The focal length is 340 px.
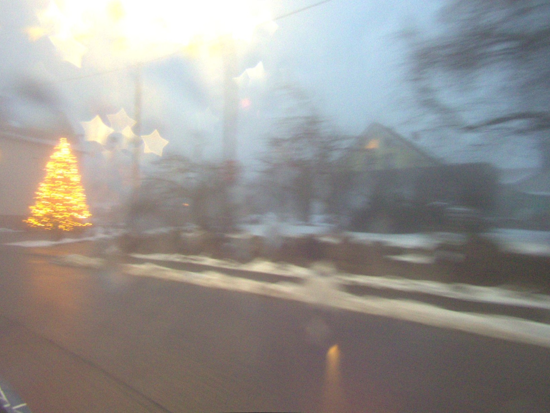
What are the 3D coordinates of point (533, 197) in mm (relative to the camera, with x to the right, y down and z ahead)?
(4578, -161, 6240)

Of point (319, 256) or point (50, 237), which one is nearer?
point (319, 256)

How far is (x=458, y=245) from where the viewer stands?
6.38m

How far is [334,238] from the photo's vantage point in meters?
8.08

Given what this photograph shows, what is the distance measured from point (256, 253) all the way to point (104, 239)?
40.3ft

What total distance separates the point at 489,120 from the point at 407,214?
4.31 metres

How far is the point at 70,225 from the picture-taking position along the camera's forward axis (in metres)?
18.3

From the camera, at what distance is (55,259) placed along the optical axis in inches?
405

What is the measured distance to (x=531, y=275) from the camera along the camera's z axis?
5538 millimetres

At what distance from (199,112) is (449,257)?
5.92m

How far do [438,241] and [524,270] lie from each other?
1349mm

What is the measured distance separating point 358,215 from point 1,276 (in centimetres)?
1143

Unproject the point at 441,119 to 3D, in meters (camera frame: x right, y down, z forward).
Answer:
(4.71, -2.40, 9.89)

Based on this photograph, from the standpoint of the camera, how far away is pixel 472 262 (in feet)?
19.7

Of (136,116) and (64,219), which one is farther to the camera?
(64,219)

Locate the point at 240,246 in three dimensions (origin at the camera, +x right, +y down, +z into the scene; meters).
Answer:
(-0.93, 1.04, 9.20)

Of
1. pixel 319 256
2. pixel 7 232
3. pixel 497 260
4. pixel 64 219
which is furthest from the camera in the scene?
pixel 7 232

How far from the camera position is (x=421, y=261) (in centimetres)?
663

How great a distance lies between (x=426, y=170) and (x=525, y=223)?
300 inches

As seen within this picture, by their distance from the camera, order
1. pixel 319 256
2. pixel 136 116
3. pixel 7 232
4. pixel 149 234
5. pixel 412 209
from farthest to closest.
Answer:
pixel 7 232, pixel 412 209, pixel 149 234, pixel 319 256, pixel 136 116

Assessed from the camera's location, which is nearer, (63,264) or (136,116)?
(136,116)

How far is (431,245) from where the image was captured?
669 cm

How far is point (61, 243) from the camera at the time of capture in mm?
16229
